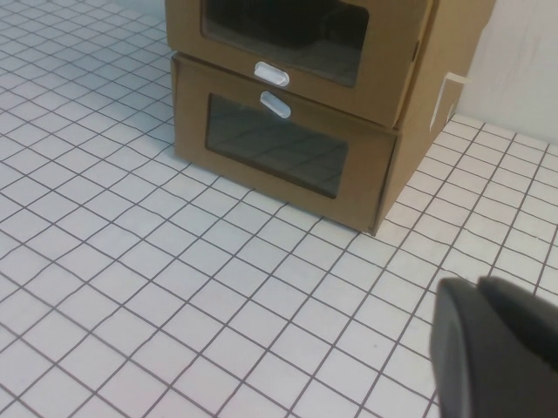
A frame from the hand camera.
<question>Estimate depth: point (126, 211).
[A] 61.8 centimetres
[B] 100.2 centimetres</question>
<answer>A</answer>
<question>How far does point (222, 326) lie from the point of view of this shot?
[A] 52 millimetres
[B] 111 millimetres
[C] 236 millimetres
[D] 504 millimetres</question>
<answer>D</answer>
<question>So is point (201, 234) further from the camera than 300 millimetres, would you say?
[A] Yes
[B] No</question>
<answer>A</answer>
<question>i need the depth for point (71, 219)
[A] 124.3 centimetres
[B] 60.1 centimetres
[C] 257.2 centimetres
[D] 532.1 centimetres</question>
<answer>B</answer>
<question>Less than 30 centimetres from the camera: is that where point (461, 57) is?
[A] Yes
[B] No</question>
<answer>B</answer>
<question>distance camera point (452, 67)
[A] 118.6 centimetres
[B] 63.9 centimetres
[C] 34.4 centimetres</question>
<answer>B</answer>
